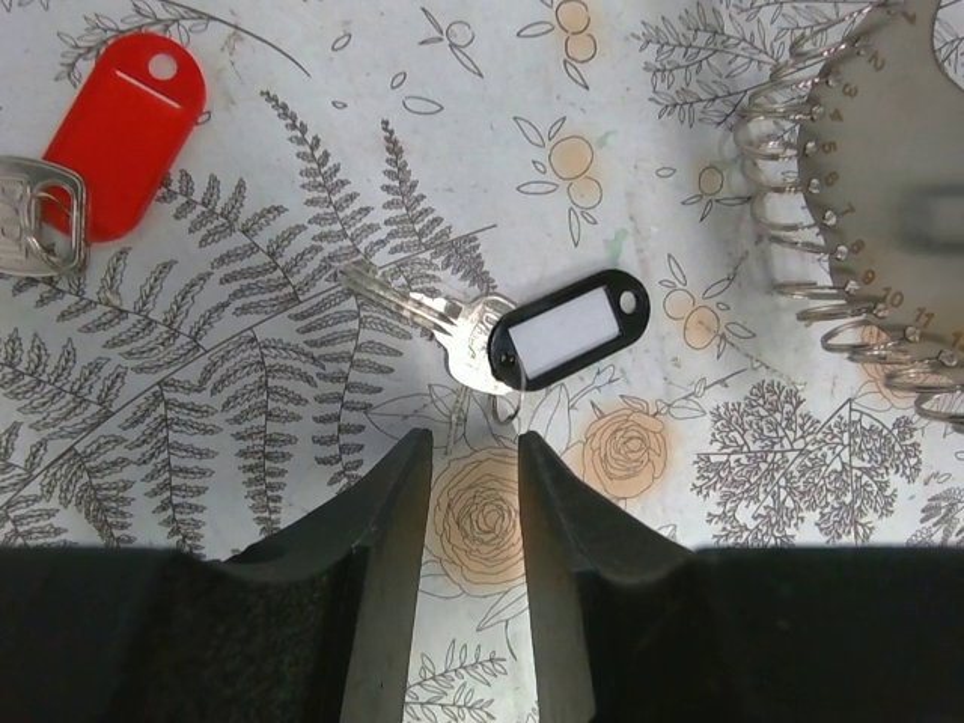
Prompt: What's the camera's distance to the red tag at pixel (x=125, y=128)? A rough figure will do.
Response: Around 127 millimetres.

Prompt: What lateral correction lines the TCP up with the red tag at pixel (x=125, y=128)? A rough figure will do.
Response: Left by 75 millimetres.

